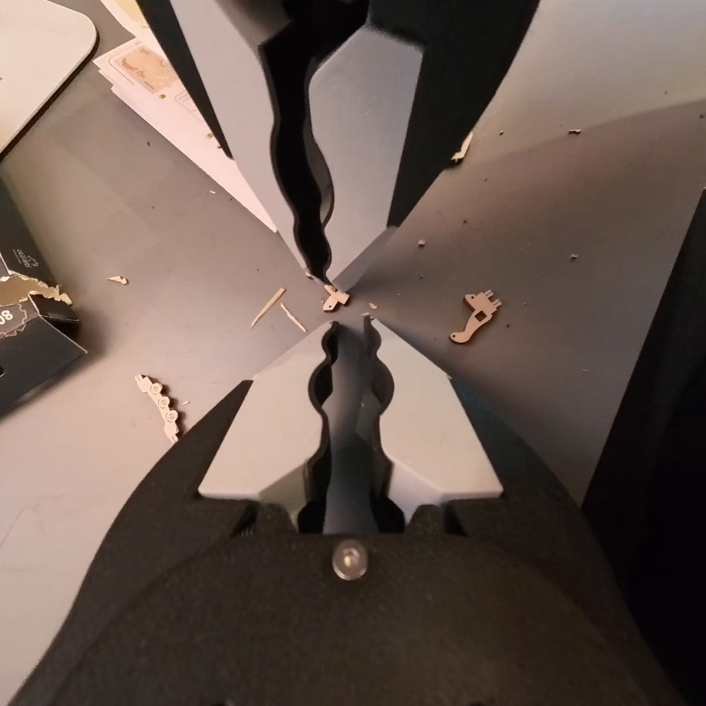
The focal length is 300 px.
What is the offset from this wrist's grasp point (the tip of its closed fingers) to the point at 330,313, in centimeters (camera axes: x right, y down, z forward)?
(-1.2, -0.6, 0.6)

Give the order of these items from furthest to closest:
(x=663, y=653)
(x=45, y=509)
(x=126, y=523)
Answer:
(x=45, y=509)
(x=663, y=653)
(x=126, y=523)

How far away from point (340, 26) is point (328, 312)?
0.108m

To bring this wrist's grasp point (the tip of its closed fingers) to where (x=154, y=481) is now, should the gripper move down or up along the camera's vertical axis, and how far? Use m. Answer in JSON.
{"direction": "down", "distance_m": 0.044}

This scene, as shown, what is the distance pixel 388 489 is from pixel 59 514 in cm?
17.4

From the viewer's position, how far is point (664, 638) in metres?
0.111

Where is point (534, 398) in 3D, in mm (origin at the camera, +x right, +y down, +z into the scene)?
(86, 22, 140)

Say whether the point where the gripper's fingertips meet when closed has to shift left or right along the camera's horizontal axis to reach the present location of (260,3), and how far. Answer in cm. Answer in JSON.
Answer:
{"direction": "left", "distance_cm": 2.1}

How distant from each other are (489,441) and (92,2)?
399mm

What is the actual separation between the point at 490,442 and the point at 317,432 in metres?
0.043

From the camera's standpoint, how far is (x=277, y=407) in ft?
0.276

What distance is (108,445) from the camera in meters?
0.150

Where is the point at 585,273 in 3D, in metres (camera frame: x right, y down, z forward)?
(0.119, -0.041, 0.152)

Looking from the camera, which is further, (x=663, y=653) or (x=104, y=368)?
(x=104, y=368)

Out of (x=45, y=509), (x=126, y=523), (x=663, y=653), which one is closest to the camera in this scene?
(x=126, y=523)

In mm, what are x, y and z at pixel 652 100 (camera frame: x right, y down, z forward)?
(172, -145, 170)

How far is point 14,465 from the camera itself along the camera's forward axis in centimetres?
15.1

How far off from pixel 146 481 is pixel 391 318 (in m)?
0.120

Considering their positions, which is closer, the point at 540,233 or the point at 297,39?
the point at 297,39

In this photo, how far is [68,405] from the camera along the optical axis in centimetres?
15.6

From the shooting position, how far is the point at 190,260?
0.170 metres

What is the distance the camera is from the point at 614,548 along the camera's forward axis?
0.124 metres

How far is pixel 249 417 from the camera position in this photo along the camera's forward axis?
8.1 centimetres

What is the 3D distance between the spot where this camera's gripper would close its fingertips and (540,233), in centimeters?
11.1

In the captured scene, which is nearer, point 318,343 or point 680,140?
point 318,343

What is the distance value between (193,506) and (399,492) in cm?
4.5

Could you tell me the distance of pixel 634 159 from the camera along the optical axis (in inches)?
6.42
